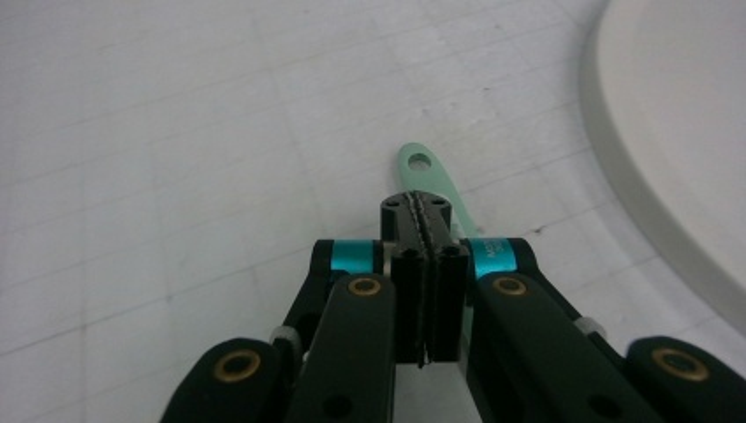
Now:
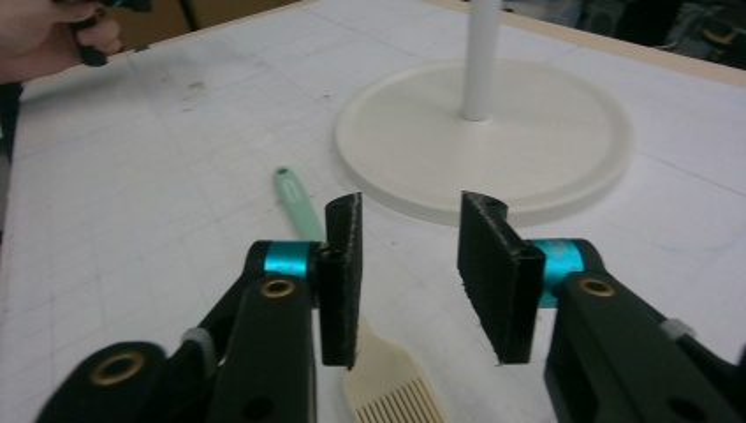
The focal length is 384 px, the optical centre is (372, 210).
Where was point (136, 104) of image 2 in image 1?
out of view
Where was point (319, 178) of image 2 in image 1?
[551, 184]
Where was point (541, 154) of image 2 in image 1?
out of view
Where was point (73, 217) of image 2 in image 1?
[52, 142]
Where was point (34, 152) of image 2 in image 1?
out of view
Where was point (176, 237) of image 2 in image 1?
[243, 261]
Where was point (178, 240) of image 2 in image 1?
[247, 274]
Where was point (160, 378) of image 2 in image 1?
on the gripper
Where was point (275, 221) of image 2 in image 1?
hidden
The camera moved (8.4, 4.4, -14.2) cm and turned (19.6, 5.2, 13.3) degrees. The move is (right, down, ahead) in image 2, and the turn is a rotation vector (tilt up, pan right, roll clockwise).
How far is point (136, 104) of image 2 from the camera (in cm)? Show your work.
Match in image 1: out of view, so can't triangulate
Estimated depth ≈ 38.9 cm
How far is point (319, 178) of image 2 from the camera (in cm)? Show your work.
Match in image 1: (551, 184)
Lens distortion: small
With the camera's turn undone = (551, 184) rotated by (-19.6, -5.2, -13.3) degrees = (518, 279)
Shift in x = 518 - 319 = 199 px
Pixels from centre = 518 - 372 = 146 px
Depth = (focal length · move right - pixels from centre · move ahead) / shift = (384 · 8.4 - 146 · (-14.2)) / 199 = (3225.6 - (-2073.2)) / 199 = 5298.8 / 199 = 26.6 cm
